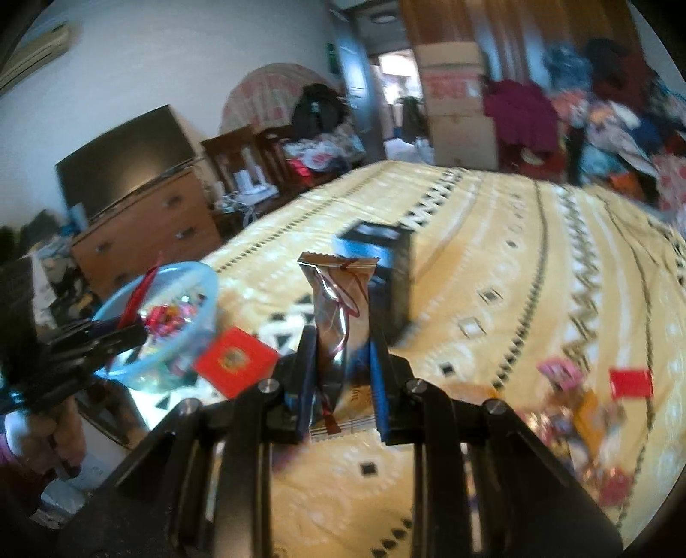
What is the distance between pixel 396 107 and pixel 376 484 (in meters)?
5.136

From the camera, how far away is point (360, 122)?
211.1cm

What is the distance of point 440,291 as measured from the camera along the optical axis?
49.7cm

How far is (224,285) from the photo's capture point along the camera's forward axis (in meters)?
0.652

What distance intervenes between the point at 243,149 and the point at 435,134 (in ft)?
4.395

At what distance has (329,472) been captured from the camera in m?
0.266

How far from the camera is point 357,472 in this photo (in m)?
0.260

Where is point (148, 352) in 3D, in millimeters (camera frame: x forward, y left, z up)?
(395, 369, -153)

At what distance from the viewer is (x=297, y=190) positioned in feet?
5.544

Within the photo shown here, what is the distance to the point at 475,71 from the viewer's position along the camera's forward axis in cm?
104.7

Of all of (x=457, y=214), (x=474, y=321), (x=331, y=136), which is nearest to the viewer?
(x=474, y=321)

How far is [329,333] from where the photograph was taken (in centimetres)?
10.9

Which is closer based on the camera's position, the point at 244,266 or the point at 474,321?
the point at 474,321

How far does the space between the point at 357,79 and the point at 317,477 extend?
106.35 inches

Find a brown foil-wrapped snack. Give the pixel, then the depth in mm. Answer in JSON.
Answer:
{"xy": [339, 309], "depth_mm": 111}

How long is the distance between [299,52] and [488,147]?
75.77 inches

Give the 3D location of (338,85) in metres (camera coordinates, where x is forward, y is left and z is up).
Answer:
(2.273, 0.003, 1.979)

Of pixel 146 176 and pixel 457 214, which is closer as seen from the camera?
pixel 457 214
